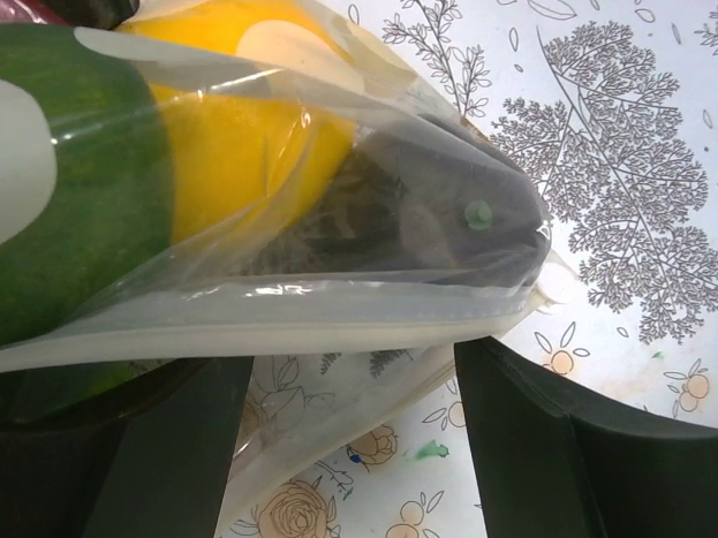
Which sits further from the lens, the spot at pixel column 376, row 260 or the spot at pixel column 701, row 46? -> spot at pixel column 701, row 46
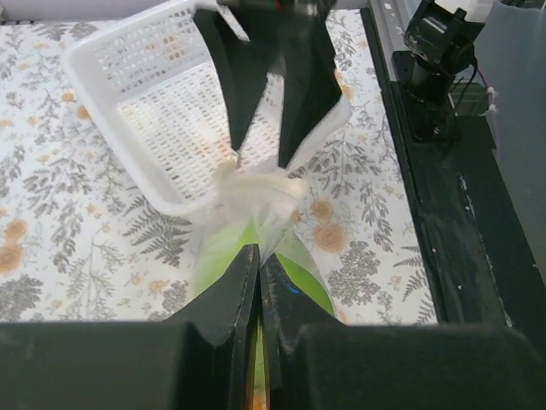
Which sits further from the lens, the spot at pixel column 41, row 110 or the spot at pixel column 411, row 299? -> spot at pixel column 41, row 110
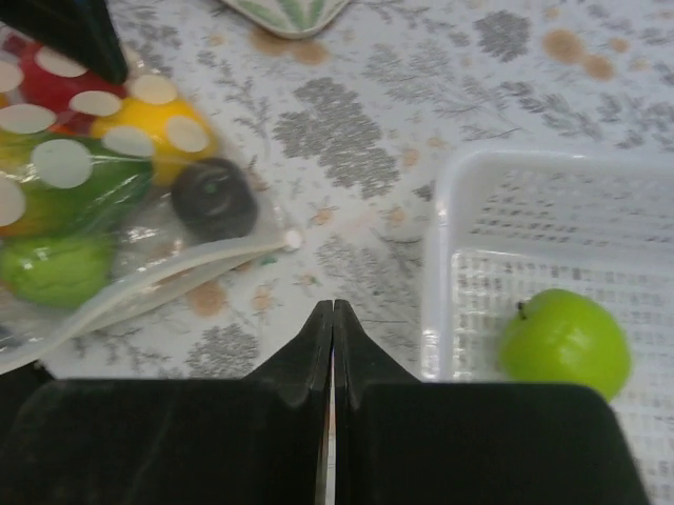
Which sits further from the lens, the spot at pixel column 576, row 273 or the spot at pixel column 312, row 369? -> spot at pixel column 576, row 273
